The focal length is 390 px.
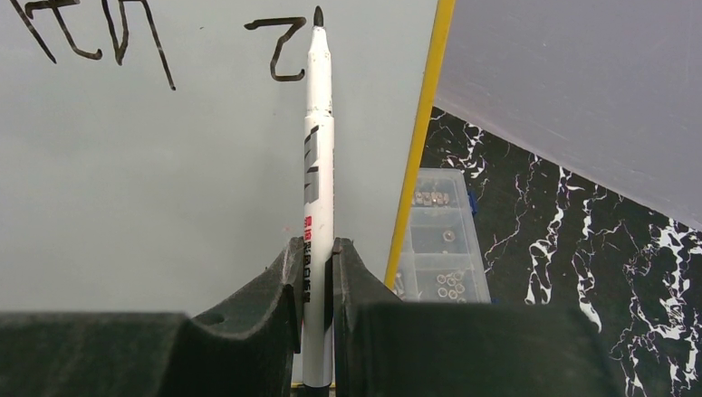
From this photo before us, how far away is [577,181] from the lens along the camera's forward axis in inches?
19.51

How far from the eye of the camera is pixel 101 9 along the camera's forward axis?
0.442 feet

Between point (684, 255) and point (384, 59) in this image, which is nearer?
point (384, 59)

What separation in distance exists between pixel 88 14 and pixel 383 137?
0.394ft

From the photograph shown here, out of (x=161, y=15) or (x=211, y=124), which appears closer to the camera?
(x=161, y=15)

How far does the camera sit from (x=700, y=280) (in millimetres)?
440

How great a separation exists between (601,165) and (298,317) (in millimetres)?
500

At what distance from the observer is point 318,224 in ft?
0.431

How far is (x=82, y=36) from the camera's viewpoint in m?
0.140

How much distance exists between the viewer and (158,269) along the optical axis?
22.4 cm

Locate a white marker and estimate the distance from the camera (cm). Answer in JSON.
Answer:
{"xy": [318, 160], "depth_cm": 13.2}

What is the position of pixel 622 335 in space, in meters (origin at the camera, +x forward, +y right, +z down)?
(0.398, 0.273, 0.139)

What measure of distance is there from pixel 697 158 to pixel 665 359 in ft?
0.702

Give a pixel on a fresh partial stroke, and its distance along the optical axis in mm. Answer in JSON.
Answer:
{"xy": [280, 45], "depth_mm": 145}

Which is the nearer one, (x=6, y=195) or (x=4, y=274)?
(x=6, y=195)

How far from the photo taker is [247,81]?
0.506ft

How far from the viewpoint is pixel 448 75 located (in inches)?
20.25

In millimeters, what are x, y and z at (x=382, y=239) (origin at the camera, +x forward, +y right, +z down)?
(214, 17, 22)

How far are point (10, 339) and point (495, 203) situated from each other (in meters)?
0.478
